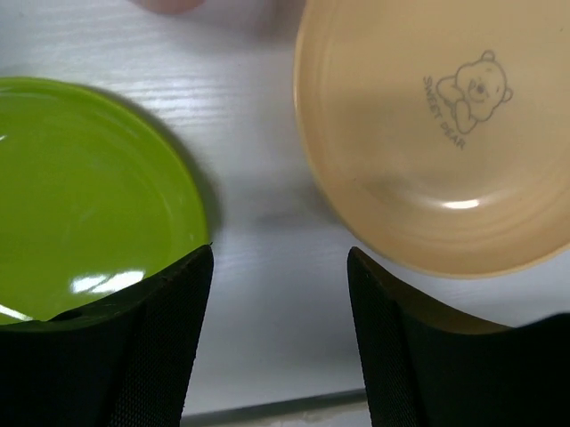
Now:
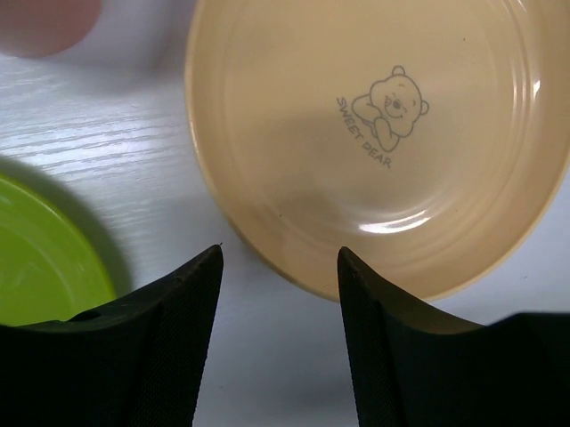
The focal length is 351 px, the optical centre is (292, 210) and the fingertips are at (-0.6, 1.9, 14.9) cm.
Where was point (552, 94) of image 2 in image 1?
out of view
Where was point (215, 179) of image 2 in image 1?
[307, 136]
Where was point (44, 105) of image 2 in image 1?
[168, 56]
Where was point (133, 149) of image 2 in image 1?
[235, 102]
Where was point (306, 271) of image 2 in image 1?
[372, 233]
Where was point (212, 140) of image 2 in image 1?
[308, 102]
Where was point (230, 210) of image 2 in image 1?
[316, 166]
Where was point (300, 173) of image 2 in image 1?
[378, 143]
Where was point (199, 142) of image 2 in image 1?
[299, 105]
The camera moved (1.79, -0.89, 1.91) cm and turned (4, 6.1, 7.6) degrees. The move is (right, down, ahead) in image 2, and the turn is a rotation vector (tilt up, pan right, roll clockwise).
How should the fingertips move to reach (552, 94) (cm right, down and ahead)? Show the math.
Match in image 1: out of view, so can't triangulate
Estimated depth ≈ 19.7 cm
Right of the camera ≈ 14.8 cm
Down from the camera ≈ -6.6 cm
From the fingertips = (right, down, depth) − fingertips = (14.8, -6.6, 19.7) − (-0.6, 1.9, 14.9) = (15.4, -8.5, 4.8) cm
Between the fingers? no
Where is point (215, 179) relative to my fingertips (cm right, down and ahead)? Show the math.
Match in image 1: (307, 136)
Lens distortion: small
With the camera's turn undone = (307, 136) rotated by (-4, -6.1, -7.6) degrees = (262, 162)
Parallax in x = 262 − 215 = 47 px
Pixels from centre = 262 − 292 = -30 px
Depth = (focal length × move right − pixels from centre × move ahead) / parallax = (351 × 1.79 − (-30) × 1.91) / 47 = (628.29 − (-57.3)) / 47 = 685.59 / 47 = 14.6 cm
Right of the camera = (x − centre x) × depth / focal length = (215 − 292) × 14.6 / 351 = -3.2 cm
Down from the camera = (y − centre y) × depth / focal length = (179 − 210) × 14.6 / 351 = -1.3 cm
From the fingertips = (right, down, depth) − fingertips = (-3.2, -1.3, 14.6) − (-0.6, 1.9, 14.9) = (-2.6, -3.2, -0.3) cm
Between the fingers? no
